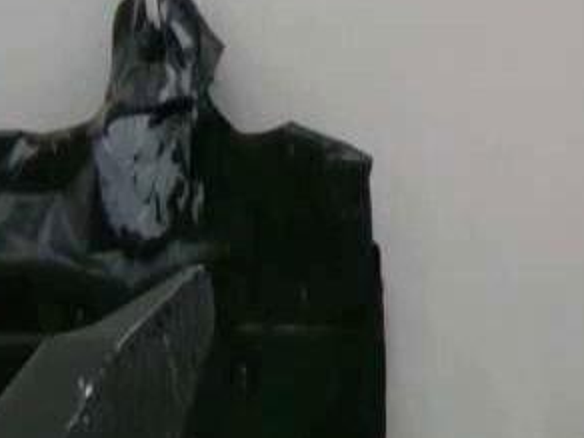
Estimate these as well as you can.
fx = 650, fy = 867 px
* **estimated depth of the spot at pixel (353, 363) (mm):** 415
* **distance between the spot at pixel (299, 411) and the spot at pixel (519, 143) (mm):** 194
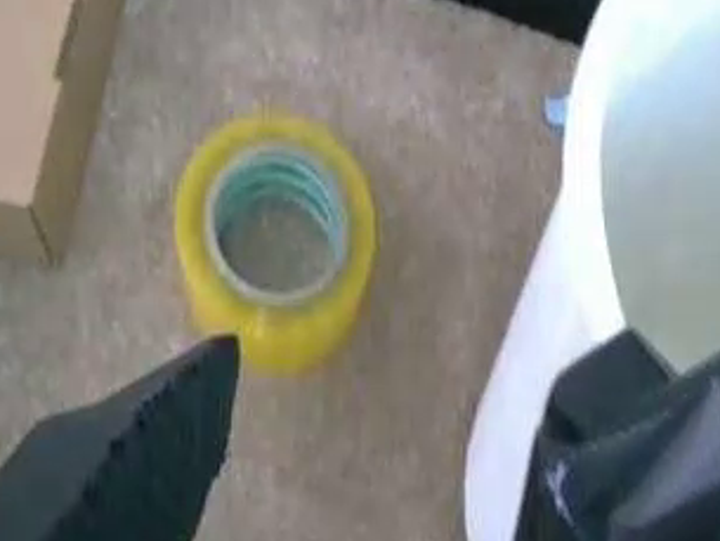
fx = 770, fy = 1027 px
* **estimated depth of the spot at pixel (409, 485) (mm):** 485
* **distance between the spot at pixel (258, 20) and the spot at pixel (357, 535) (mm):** 301
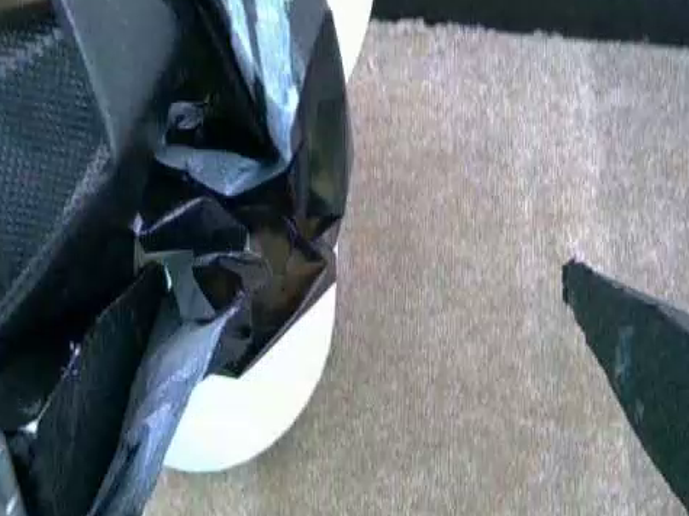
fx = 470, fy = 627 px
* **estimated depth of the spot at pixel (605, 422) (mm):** 378
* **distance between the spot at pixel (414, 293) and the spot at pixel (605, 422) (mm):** 166
